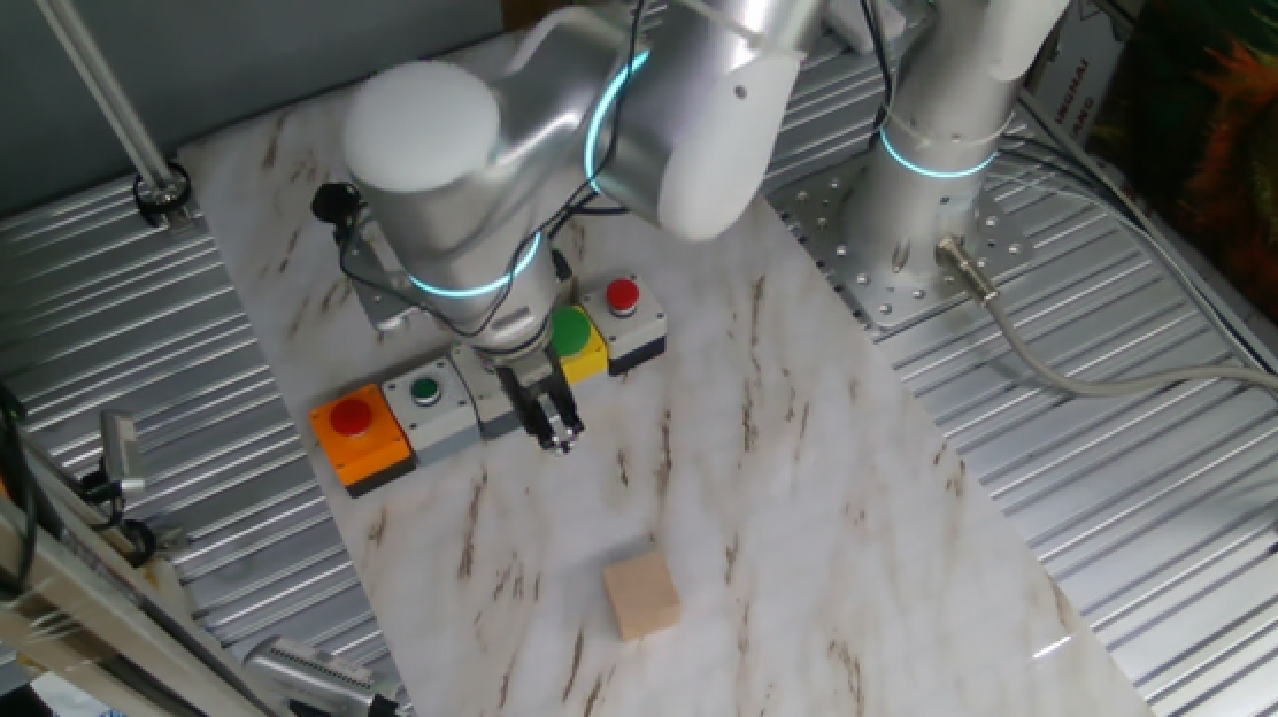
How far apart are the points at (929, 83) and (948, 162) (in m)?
0.096
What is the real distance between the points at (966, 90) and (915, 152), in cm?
9.7
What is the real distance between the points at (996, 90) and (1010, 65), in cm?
3.1
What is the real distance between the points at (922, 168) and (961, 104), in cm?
9.4
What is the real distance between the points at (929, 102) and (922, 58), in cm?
4.2
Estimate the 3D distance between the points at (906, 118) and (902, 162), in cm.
5.5
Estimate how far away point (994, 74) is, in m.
0.973
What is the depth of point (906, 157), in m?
1.090
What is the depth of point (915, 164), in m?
1.089
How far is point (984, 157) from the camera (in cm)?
109.0
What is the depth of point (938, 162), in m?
1.076
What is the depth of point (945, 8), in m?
0.935
